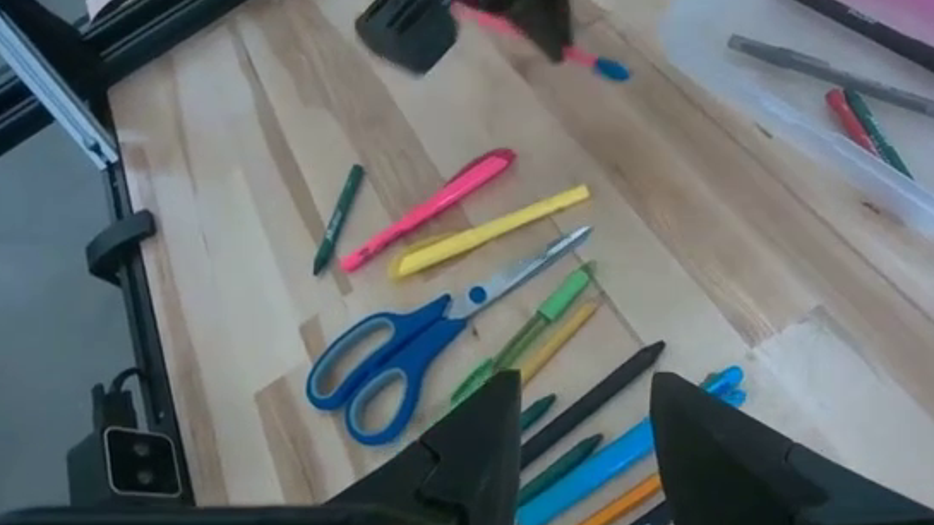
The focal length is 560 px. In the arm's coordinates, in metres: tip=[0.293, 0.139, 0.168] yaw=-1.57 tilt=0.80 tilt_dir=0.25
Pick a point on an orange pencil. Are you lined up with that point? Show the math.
Orange pencil: pixel (645, 489)
Spot straight below the gripper: (648, 484)
Offset right in the picture ≈ -0.002 m
Offset up in the picture ≈ -0.002 m
Picture right, in the arm's axes = (cos(yaw), sin(yaw)) = (cos(-1.57), sin(-1.57)) = (0.001, -1.000)
Picture up, in the arm's axes = (-sin(yaw), cos(yaw)) = (1.000, 0.001)
Move = offset right × picture right + offset up × picture up = -0.002 × (0.001, -1.000) + (-0.002) × (1.000, 0.001) = (-0.002, 0.002) m
New position = tip + move = (0.293, 0.139) + (-0.002, 0.002) = (0.291, 0.141) m
Distance to move = √((-0.002)² + 0.002²) = 0.003 m
Lined up (within 0.02 m)? 0.003 < 0.02, so yes
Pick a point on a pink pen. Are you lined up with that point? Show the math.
Pink pen: pixel (489, 165)
Spot straight below the gripper: (648, 484)
Offset right in the picture ≈ -0.089 m
Offset up in the picture ≈ 0.206 m
Picture right, in the arm's axes = (cos(yaw), sin(yaw)) = (cos(-1.57), sin(-1.57)) = (0.001, -1.000)
Picture up, in the arm's axes = (-sin(yaw), cos(yaw)) = (1.000, 0.001)
Move = offset right × picture right + offset up × picture up = -0.089 × (0.001, -1.000) + 0.206 × (1.000, 0.001) = (0.206, 0.089) m
New position = tip + move = (0.293, 0.139) + (0.206, 0.089) = (0.499, 0.228) m
Distance to move = √(0.206² + 0.089²) = 0.224 m
Lined up (within 0.02 m)? 0.224 ≥ 0.02, so no
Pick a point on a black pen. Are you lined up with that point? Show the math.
Black pen: pixel (922, 54)
Spot straight below the gripper: (648, 484)
Offset right in the picture ≈ 0.176 m
Offset up in the picture ≈ 0.233 m
Picture right, in the arm's axes = (cos(yaw), sin(yaw)) = (cos(-1.57), sin(-1.57)) = (0.001, -1.000)
Picture up, in the arm's axes = (-sin(yaw), cos(yaw)) = (1.000, 0.001)
Move = offset right × picture right + offset up × picture up = 0.176 × (0.001, -1.000) + 0.233 × (1.000, 0.001) = (0.233, -0.176) m
New position = tip + move = (0.293, 0.139) + (0.233, -0.176) = (0.526, -0.037) m
Distance to move = √(0.233² + (-0.176)²) = 0.292 m
Lined up (within 0.02 m)? 0.292 ≥ 0.02, so no
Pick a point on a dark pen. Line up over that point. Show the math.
Dark pen: pixel (355, 175)
Spot straight below the gripper: (648, 484)
Offset right in the picture ≈ -0.194 m
Offset up in the picture ≈ 0.219 m
Picture right, in the arm's axes = (cos(yaw), sin(yaw)) = (cos(-1.57), sin(-1.57)) = (0.001, -1.000)
Picture up, in the arm's axes = (-sin(yaw), cos(yaw)) = (1.000, 0.001)
Move = offset right × picture right + offset up × picture up = -0.194 × (0.001, -1.000) + 0.219 × (1.000, 0.001) = (0.219, 0.194) m
New position = tip + move = (0.293, 0.139) + (0.219, 0.194) = (0.512, 0.333) m
Distance to move = √(0.219² + 0.194²) = 0.293 m
Lined up before moving (within 0.02 m)? 0.293 ≥ 0.02, so no
